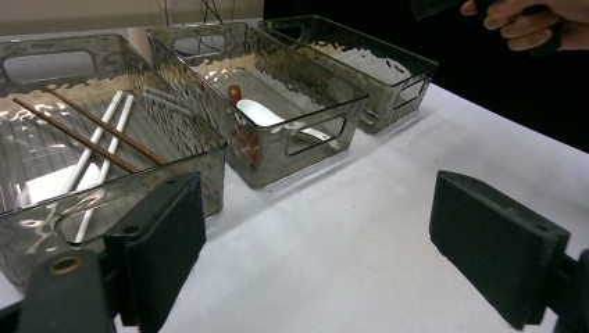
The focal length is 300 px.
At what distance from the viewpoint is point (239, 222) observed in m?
0.272

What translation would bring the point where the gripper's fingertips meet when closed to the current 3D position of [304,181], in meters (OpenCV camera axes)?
(0.002, 0.008, 0.214)

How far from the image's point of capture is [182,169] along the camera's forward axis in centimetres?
21.3

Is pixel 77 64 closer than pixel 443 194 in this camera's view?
No

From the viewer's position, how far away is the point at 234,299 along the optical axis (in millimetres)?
219

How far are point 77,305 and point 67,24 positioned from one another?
0.771 metres

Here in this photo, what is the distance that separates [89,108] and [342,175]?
31.3 centimetres

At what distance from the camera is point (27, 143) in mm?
302

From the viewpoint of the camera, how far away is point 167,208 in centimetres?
7.5

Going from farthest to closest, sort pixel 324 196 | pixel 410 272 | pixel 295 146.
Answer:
pixel 295 146 → pixel 324 196 → pixel 410 272

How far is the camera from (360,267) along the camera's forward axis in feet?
0.842

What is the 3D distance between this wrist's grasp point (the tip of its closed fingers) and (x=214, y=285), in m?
0.154

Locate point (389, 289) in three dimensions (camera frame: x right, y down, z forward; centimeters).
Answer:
(7.8, 10.0, 24.5)

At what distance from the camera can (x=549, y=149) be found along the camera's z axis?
47.0 centimetres

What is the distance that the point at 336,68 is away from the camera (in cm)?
40.9

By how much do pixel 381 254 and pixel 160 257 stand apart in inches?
9.29

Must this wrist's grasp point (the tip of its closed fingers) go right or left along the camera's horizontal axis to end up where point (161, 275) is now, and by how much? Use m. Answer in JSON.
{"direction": "left", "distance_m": 0.040}

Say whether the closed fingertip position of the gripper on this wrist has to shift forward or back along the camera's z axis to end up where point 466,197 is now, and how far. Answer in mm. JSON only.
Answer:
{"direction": "back", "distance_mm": 31}

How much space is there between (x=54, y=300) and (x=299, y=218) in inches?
9.56

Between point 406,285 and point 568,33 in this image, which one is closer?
point 406,285

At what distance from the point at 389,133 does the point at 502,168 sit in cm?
15.7

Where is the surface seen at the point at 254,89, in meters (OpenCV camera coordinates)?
(-0.061, -0.120, 0.465)

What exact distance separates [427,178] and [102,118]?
15.50 inches

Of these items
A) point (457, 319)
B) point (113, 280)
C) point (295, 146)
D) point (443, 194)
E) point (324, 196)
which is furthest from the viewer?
point (295, 146)

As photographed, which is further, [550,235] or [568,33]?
[568,33]

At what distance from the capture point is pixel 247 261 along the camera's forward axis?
24.4 cm

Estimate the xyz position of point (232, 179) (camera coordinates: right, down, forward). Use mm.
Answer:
(-63, 13, 311)
